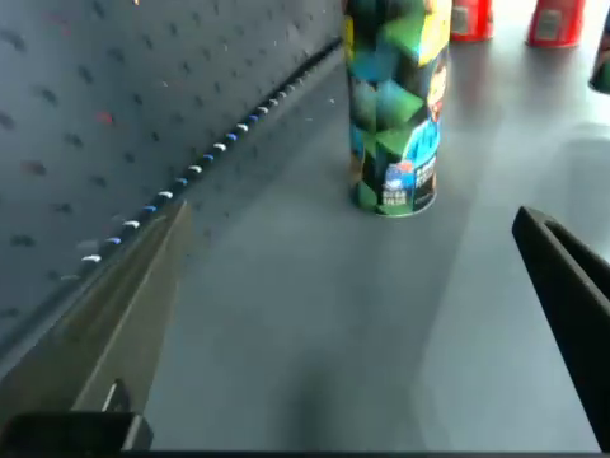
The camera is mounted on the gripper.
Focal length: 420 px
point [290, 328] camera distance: 0.259 m
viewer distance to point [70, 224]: 0.231 m
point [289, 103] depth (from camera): 0.406 m
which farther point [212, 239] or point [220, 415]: point [212, 239]
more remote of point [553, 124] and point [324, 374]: point [553, 124]
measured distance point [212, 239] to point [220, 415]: 0.138 m
